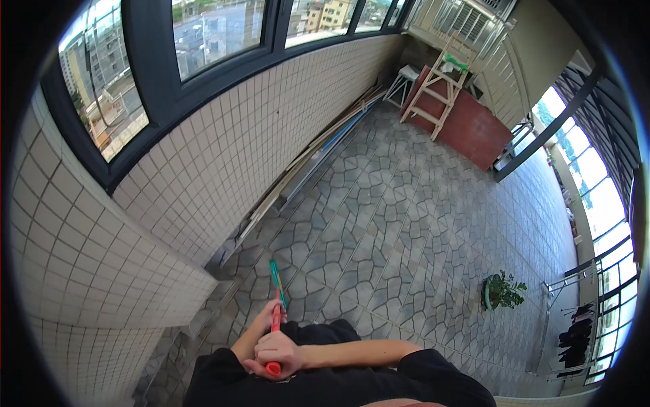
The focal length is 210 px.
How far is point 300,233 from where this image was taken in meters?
1.701

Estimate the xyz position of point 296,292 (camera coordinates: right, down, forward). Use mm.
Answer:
(-250, 573, 1468)

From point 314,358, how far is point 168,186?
779 millimetres

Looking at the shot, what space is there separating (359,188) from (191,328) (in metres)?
1.912

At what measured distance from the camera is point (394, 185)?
2171 millimetres

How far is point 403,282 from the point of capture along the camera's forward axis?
1.696 metres

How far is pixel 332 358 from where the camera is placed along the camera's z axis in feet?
1.092

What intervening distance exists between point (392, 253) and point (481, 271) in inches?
50.62

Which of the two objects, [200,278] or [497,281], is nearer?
[200,278]

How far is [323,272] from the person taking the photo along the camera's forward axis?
1.576 meters

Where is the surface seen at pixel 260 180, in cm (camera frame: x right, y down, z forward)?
(-51.4, -25.7, 147.1)

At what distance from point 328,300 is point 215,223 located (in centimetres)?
98.0

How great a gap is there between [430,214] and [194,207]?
2.144 m

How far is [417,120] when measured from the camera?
2828mm

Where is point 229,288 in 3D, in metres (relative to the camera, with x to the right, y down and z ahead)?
(-0.733, 0.533, 1.326)

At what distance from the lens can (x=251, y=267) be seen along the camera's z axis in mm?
1454

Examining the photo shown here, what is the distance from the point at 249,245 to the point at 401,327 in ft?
4.639

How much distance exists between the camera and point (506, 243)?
229.1 cm

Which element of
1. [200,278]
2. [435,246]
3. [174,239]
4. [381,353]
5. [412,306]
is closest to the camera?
[381,353]

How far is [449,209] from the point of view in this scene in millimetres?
2226

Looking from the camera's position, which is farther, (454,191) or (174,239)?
(454,191)

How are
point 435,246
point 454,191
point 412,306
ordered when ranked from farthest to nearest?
point 454,191
point 435,246
point 412,306

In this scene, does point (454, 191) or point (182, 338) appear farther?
point (454, 191)
